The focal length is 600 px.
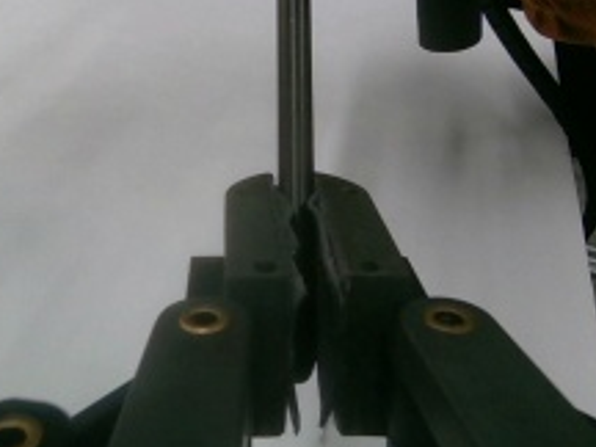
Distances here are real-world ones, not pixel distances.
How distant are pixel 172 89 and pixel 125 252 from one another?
12.8 centimetres

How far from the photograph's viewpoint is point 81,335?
19.7cm

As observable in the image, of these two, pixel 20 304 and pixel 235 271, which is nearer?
pixel 235 271

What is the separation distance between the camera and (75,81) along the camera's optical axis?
313 millimetres

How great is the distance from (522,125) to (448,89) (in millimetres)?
49

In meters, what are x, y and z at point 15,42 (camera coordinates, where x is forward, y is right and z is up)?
(0.333, -0.167, 0.107)

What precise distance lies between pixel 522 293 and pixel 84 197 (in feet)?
0.601

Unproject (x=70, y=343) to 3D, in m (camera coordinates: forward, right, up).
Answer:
(0.193, -0.076, -0.040)

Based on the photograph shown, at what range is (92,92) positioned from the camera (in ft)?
1.011

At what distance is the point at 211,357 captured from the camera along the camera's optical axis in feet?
0.214

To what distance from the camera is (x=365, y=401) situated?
0.080 metres

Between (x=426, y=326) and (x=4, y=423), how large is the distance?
0.046m

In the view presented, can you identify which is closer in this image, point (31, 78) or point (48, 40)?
point (31, 78)

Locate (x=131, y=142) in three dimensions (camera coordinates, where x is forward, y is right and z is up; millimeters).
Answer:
(281, -81, 39)

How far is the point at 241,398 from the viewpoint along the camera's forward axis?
0.197 ft

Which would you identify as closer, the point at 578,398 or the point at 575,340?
the point at 578,398

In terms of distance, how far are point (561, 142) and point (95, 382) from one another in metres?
0.282

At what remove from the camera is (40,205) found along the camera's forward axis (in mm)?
238

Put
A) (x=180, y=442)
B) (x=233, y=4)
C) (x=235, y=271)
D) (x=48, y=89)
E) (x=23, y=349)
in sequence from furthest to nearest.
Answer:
(x=233, y=4) > (x=48, y=89) > (x=23, y=349) > (x=235, y=271) > (x=180, y=442)

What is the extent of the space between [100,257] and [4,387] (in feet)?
0.200

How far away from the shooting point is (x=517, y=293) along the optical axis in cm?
24.9

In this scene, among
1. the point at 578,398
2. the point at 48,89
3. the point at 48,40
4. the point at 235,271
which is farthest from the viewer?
the point at 48,40

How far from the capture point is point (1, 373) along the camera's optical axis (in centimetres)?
18.0
